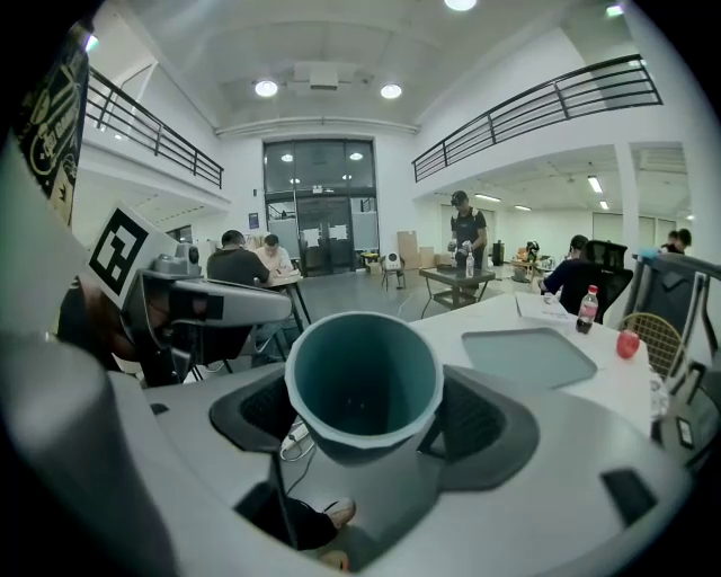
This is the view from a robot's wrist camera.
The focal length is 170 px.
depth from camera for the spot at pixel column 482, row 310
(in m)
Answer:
About 0.6 meters.
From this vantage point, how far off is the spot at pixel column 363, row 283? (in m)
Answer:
About 4.1 meters.
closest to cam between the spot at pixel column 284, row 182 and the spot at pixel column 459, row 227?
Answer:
The spot at pixel column 459, row 227.
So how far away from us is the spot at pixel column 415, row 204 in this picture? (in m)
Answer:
About 5.3 meters.
